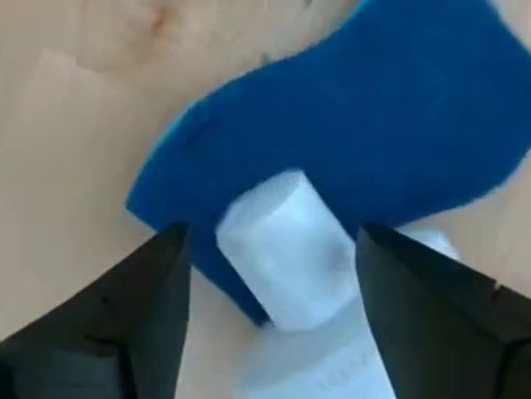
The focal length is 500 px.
Give me the side offset to the blue sponge located at x=381, y=121, measured from the fingertips. 2.9 cm to the right.
From the fingertips, how far forward (along the gripper axis) is the blue sponge located at x=381, y=121? Approx. 2.9 cm.
How far vertically does the blue sponge located at x=381, y=121 sit from the gripper's forward line, in the gripper's own frame? 1.9 cm up.
